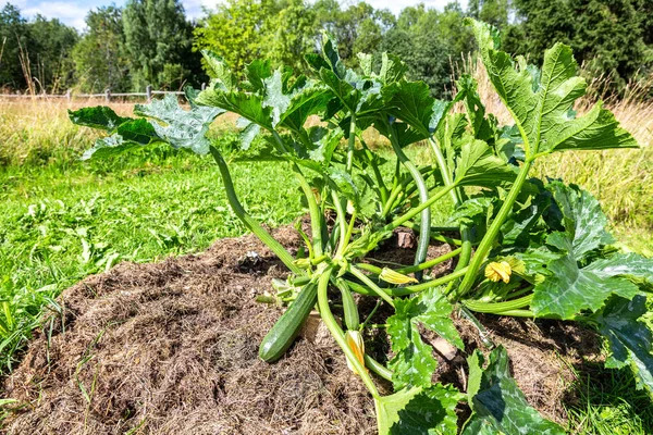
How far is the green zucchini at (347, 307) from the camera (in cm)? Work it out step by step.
Edge pixels: (341, 278), (354, 330)
Real span ≈ 18.7 cm
Apparent span = √((354 - 341)² + (330 - 278)²) = 54 px
Focal length ≈ 390 px
Depth = focal length × real span / apparent span = 390 × 18.7 / 54 = 135.1 cm
